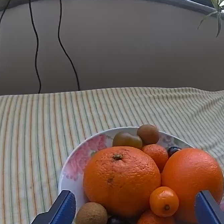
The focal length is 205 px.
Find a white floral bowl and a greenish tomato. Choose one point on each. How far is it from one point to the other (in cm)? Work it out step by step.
White floral bowl: at (86, 151), depth ~ 22.2 cm
Greenish tomato: at (127, 139), depth ~ 22.4 cm
Difference in the image plane ~ 4.8 cm
Depth difference = 22.4 - 22.2 = 0.2 cm
Total distance = sqrt(difference in the image plane**2 + depth difference**2) = sqrt(4.8**2 + 0.2**2) = 4.8 cm
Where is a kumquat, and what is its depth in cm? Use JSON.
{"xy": [164, 201], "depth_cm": 15.3}
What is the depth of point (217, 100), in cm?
42.4
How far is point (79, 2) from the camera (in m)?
0.362
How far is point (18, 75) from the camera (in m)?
0.415
